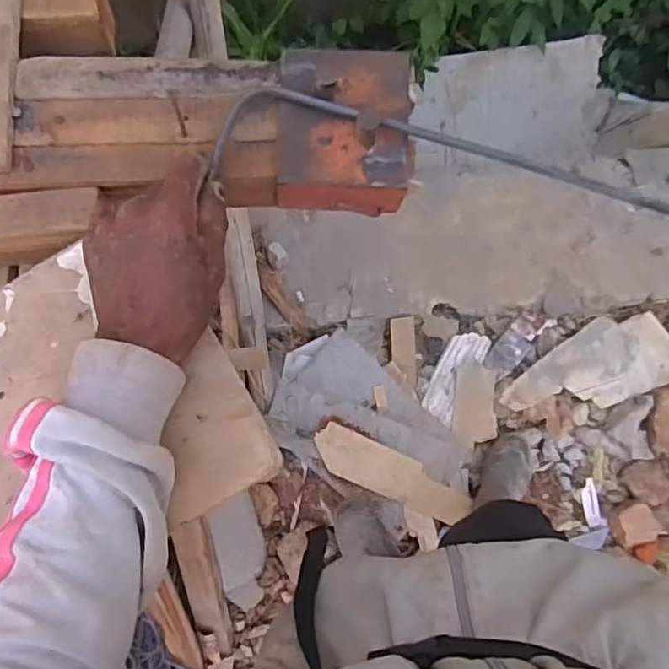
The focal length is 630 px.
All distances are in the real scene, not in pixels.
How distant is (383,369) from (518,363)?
0.304 meters

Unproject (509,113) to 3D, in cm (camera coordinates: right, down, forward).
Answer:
(47.6, -61.3, 181.4)

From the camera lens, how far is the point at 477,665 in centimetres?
33.4

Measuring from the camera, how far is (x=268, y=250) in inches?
56.43

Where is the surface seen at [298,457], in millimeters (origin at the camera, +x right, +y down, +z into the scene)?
(-87, 278, 1394)

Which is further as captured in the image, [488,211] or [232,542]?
[488,211]

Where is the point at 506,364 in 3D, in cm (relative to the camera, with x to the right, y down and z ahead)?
(38.0, 7.1, 145.0)

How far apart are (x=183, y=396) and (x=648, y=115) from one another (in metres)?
1.738

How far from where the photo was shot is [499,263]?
1.483 meters

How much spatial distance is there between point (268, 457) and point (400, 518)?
1.068 m

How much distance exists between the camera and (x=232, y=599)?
129.4cm

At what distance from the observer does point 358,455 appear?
54.44 inches

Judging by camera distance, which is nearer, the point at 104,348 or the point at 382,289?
the point at 104,348

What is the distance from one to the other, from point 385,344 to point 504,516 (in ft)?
1.962

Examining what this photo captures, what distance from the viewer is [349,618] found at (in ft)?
1.513

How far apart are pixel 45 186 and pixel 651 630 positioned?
509mm

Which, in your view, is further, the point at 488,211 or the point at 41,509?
the point at 488,211

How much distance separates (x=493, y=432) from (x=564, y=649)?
1033 millimetres

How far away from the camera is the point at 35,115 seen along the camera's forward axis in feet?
1.423

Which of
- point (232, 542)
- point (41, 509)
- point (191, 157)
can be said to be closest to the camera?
point (41, 509)

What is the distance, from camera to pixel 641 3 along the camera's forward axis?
5.600 feet

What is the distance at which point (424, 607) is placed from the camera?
0.442 m

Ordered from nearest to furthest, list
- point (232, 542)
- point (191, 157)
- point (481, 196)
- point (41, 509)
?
point (41, 509)
point (191, 157)
point (232, 542)
point (481, 196)
